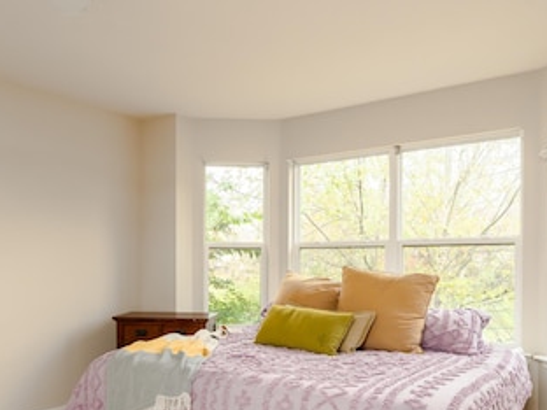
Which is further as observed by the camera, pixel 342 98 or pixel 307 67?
pixel 342 98

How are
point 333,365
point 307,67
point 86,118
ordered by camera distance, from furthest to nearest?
1. point 86,118
2. point 307,67
3. point 333,365

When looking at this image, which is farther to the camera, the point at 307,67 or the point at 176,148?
the point at 176,148

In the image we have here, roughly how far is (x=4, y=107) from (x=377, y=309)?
2785 millimetres

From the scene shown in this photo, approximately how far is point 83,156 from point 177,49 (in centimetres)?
149

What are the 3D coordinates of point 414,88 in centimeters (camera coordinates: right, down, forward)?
(99, -82, 420)

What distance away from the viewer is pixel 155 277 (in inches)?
185

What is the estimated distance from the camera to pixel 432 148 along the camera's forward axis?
4.34m

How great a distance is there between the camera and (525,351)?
3807 millimetres

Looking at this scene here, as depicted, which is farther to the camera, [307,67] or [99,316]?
[99,316]

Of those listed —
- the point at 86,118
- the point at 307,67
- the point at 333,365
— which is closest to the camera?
the point at 333,365

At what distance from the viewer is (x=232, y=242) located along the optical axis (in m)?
4.85

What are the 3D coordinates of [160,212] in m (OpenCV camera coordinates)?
(-0.95, 0.07, 4.71)

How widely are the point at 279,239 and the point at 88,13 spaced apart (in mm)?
2574

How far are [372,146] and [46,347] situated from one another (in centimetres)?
286

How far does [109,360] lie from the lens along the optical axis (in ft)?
9.71

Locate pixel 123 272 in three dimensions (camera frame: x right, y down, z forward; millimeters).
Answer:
(-1246, 561, 4647)

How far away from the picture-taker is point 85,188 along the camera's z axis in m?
4.35

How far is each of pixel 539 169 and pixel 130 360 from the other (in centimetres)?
281

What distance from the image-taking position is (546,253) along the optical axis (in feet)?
12.3

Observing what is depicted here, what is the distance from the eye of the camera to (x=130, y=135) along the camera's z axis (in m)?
4.79

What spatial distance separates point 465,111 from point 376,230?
107cm

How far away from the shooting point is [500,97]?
4.01 meters
